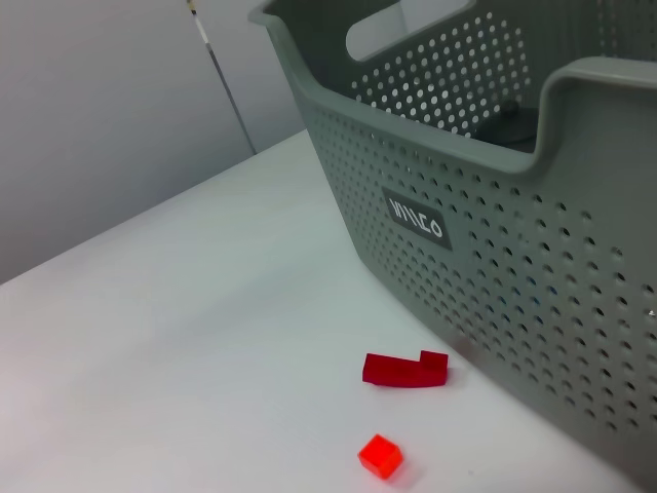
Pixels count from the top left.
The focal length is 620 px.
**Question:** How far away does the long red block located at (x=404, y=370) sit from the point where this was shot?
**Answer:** 35.5 cm.

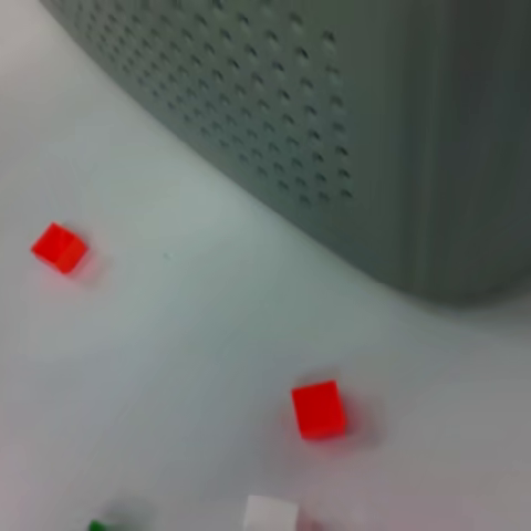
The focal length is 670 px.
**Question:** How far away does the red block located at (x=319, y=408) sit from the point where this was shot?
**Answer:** 22.7 cm.

